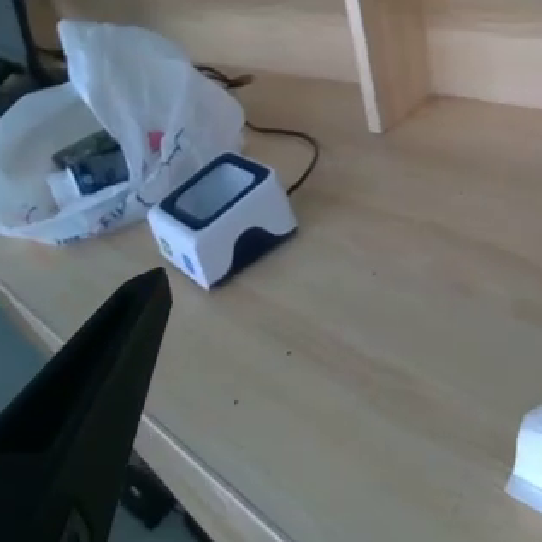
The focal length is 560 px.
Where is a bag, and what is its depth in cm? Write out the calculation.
Pixel: (135, 93)
Opposite edges: (27, 238), (179, 48)
Size in pixels = √((179 − 27)² + (238 − 48)²) = 243 px
Actual size ≈ 25.2 cm
Depth = focal length × actual size ÷ size in pixels = 560 × 25.2 ÷ 243 = 58.1 cm
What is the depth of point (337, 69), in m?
0.695
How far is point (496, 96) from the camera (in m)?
0.581
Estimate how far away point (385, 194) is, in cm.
50.4
